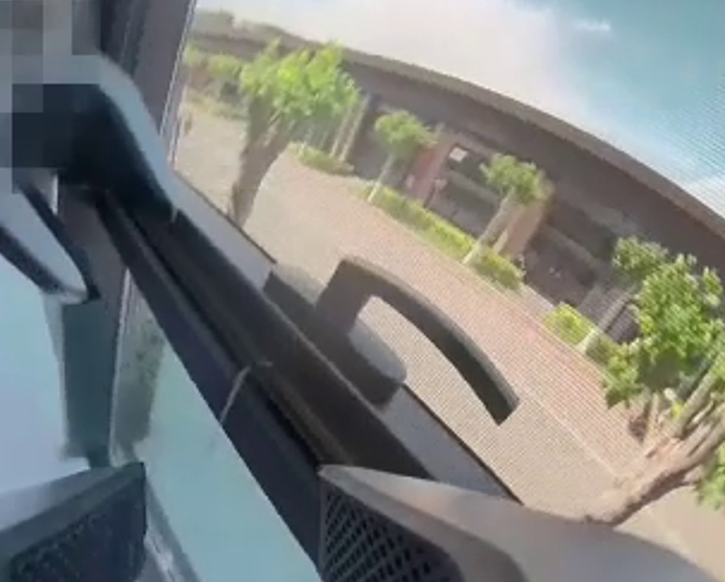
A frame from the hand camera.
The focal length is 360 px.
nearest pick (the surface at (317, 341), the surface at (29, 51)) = the surface at (29, 51)
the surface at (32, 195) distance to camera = 0.10 m
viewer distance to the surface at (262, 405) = 0.21 m
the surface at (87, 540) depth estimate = 0.06 m
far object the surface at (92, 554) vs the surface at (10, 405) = the surface at (10, 405)
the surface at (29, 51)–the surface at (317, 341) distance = 0.22 m
